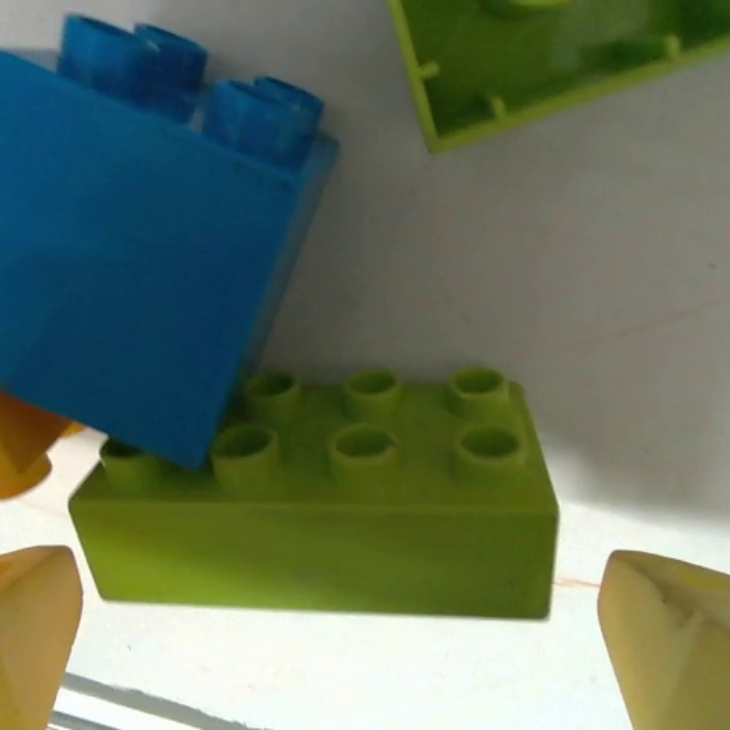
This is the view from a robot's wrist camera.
In this image, would the lime green lego seen at (x=385, y=495) be right or left of the blue brick seen at (x=145, y=206)?
right
Is the width of the lime green lego seen at (x=385, y=495) under 2 inches? (yes/no)
yes
As seen in the frame, should the lime green lego seen at (x=385, y=495) be carried up or down to reach the blue brick seen at (x=145, y=206)?
up
